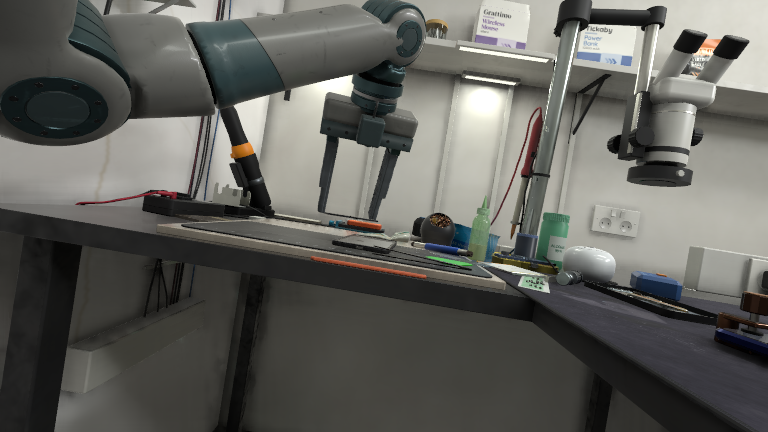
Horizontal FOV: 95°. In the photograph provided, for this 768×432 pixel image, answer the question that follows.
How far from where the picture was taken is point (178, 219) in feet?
1.80

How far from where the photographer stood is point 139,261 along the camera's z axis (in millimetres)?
696

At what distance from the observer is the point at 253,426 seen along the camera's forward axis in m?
1.20

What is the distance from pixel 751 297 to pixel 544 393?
1.08 meters

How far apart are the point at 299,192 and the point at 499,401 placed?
967mm

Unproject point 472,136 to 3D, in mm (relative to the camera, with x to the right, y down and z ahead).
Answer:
(294, -264, 1168)

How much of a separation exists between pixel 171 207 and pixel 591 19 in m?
0.78

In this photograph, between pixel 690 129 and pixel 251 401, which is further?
pixel 251 401

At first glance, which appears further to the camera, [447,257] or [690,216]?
[690,216]

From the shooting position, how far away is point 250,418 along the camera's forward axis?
3.937 feet

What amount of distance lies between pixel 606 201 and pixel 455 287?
40.64 inches

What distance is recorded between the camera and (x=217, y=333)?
108.8 cm

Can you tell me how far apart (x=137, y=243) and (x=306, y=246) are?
0.586 feet

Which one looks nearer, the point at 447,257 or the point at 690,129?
the point at 447,257

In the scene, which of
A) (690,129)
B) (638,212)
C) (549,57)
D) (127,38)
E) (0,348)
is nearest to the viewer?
(127,38)

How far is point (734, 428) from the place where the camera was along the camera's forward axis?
0.491 ft

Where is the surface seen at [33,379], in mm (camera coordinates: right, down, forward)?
(-414, 193, 415)

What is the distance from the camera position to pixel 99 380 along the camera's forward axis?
58.3 cm

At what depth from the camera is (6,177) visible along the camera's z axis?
438 mm

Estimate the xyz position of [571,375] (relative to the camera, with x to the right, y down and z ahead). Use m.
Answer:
(0.620, 0.527, 1.162)

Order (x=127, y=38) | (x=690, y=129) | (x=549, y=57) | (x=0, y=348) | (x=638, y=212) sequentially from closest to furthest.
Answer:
(x=127, y=38) → (x=0, y=348) → (x=690, y=129) → (x=549, y=57) → (x=638, y=212)

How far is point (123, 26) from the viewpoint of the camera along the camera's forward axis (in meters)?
0.28

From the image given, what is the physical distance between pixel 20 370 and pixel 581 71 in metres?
1.30
